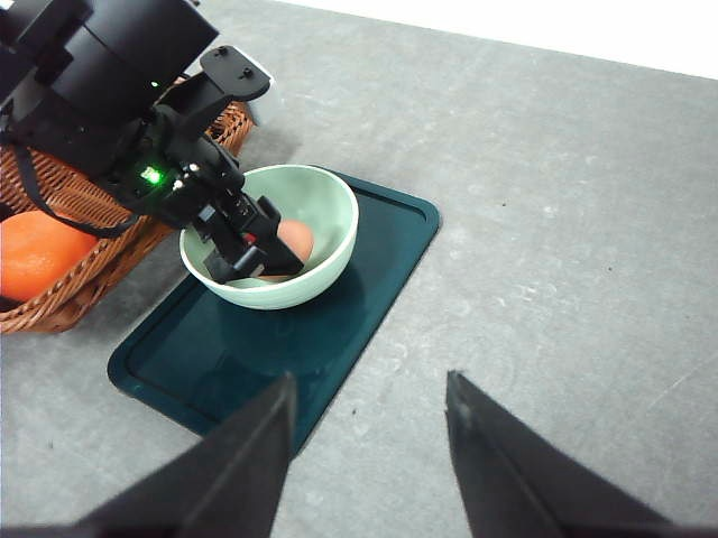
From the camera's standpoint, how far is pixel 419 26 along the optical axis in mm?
694

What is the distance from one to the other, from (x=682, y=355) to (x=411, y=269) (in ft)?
0.669

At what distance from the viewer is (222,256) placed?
0.331m

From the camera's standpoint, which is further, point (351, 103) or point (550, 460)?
point (351, 103)

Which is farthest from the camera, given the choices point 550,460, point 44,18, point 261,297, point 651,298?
point 651,298

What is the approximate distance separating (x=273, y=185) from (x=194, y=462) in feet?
1.158

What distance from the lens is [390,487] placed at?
315 mm

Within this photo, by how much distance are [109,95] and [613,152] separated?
17.73 inches

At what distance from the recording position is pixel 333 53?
65.9 cm

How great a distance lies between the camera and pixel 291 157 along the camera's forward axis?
0.527 m

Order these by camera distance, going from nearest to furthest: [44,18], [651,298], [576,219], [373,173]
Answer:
[44,18] → [651,298] → [576,219] → [373,173]

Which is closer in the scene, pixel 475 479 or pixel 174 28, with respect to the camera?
pixel 475 479

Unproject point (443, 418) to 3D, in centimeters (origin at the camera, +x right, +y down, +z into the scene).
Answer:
(5.0, 10.1, 34.0)

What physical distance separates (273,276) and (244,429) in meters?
0.284

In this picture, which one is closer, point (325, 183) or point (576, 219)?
point (325, 183)

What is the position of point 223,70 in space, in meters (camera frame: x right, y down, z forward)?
(-0.082, -0.112, 0.289)

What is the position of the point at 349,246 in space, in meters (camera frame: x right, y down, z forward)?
(-0.014, -0.015, 0.362)

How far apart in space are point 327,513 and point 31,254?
0.270 metres

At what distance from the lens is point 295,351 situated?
0.373 meters

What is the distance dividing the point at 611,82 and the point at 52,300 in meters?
0.594

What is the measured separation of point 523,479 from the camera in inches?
3.06

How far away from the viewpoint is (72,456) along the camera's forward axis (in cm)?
33.6

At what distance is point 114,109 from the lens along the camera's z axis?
0.250 m
